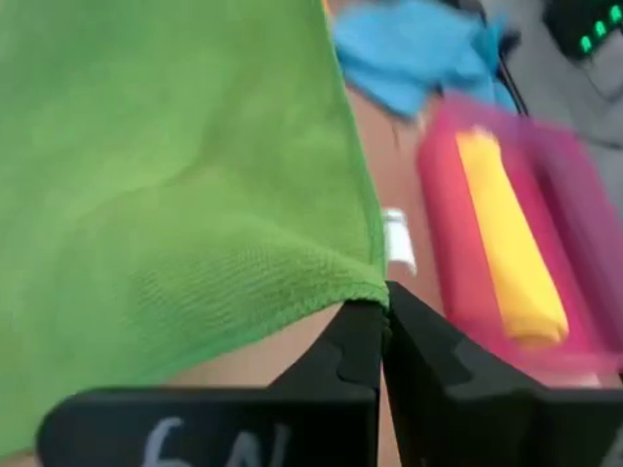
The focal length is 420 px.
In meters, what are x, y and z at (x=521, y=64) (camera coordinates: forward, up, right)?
(2.487, 1.051, 1.300)

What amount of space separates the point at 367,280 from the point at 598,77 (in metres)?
3.56

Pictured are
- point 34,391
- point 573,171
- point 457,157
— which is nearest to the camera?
point 34,391

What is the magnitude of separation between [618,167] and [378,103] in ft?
8.23

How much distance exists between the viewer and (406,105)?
1.505ft

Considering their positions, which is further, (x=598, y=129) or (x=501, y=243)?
(x=598, y=129)

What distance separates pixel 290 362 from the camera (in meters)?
0.28

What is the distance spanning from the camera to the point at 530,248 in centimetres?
33.2

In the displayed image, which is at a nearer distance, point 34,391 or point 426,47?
point 34,391

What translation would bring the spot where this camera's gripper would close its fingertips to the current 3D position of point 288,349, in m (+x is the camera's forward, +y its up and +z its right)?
(0.172, -0.058, -0.035)

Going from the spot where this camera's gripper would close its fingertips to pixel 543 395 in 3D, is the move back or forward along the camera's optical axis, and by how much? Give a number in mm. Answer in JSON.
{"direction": "back", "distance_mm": 70}

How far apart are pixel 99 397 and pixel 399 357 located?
0.195ft

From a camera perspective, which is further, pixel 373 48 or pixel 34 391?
pixel 373 48

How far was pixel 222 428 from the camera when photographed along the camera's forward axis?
3.5 centimetres

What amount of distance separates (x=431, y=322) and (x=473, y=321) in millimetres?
253

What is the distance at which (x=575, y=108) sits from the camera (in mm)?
2458

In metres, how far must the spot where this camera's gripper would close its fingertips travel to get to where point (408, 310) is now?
0.02

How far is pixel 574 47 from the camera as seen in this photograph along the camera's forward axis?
110.42 inches

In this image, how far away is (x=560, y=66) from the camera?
8.750 feet

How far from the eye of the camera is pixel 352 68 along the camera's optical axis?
1.510ft

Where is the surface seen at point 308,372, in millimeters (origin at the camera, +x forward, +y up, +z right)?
(62, -20, 0)

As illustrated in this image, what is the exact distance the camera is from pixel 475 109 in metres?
0.41

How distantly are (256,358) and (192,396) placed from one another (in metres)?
0.25

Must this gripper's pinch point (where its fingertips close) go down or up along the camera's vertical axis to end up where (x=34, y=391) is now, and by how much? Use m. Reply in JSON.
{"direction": "down", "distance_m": 0.057}

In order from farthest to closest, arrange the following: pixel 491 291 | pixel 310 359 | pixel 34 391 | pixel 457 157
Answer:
pixel 457 157
pixel 491 291
pixel 34 391
pixel 310 359

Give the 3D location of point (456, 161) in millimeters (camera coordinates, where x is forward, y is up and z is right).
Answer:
(351, 62, 124)

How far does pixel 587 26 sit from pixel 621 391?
11.707 ft
